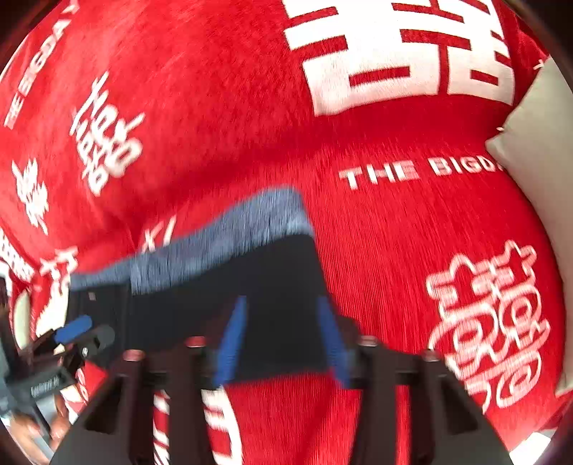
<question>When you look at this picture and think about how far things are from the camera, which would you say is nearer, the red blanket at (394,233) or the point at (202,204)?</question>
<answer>the red blanket at (394,233)</answer>
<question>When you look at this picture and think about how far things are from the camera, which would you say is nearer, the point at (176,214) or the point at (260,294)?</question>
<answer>the point at (260,294)</answer>
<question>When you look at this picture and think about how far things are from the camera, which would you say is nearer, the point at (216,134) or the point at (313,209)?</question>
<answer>the point at (216,134)</answer>
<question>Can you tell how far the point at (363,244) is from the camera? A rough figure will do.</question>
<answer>0.22 metres</answer>
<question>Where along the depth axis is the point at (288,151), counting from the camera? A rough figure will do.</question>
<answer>0.25 metres</answer>
